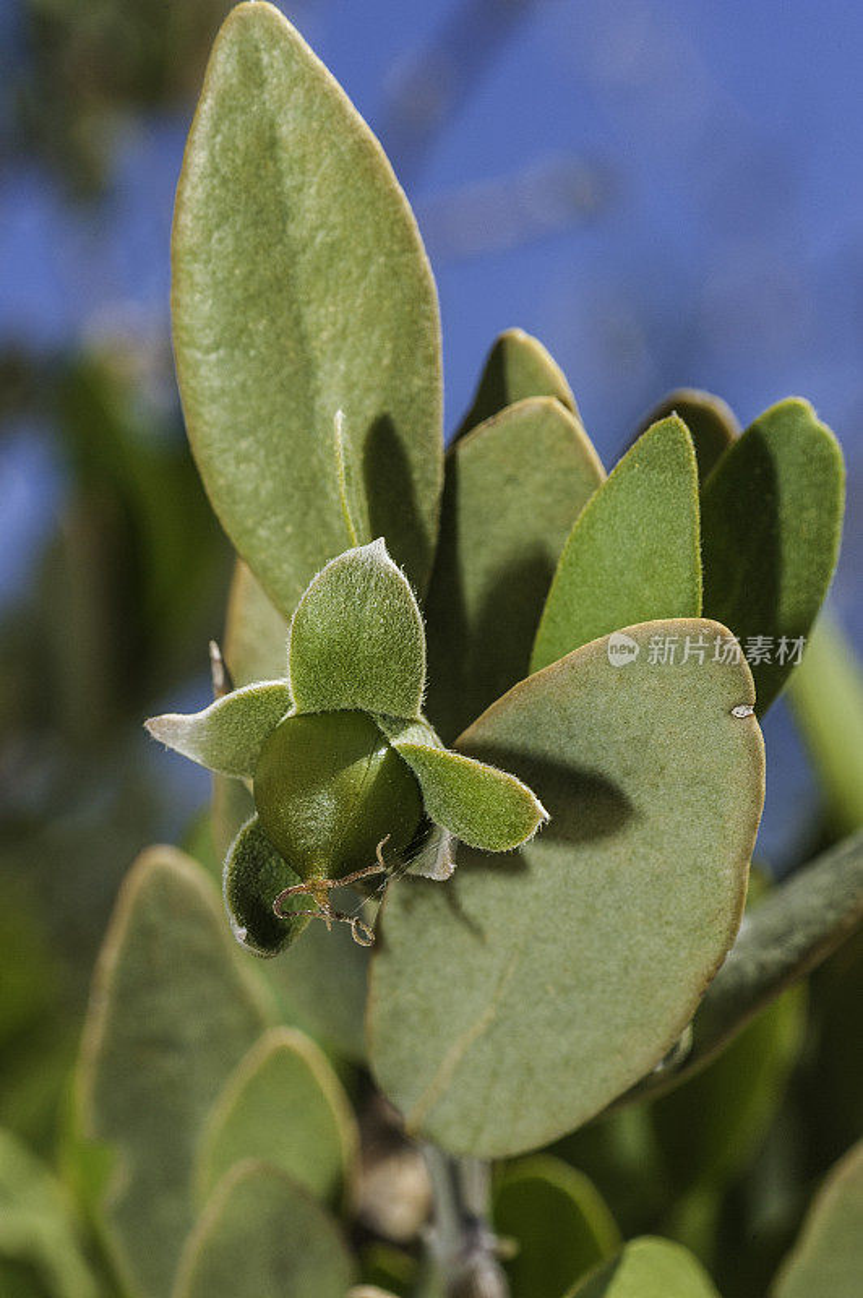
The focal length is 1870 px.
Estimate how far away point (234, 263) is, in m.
0.12
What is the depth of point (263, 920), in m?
0.11
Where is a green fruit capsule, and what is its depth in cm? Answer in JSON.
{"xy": [333, 794], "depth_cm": 10.7}
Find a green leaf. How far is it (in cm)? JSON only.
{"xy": [573, 902], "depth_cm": 11.7}
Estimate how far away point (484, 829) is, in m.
0.11
